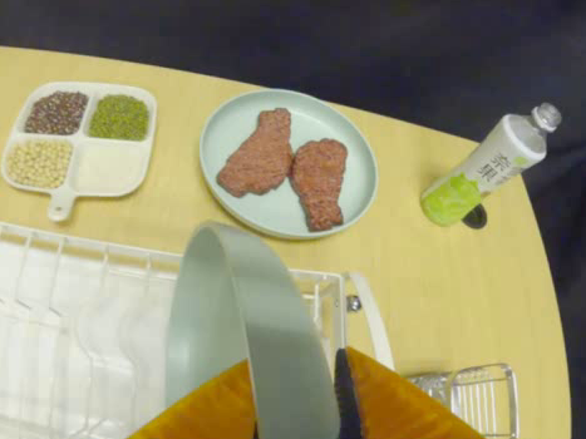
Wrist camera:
Q1. i wonder if the pale green plate at (269, 213) is wider than 10 cm
(Y/N)
A1. Y

Q2. Which of these is closer to the viewer: the pale green plate at (269, 213) or the white dish rack at (6, 351)?
A2. the white dish rack

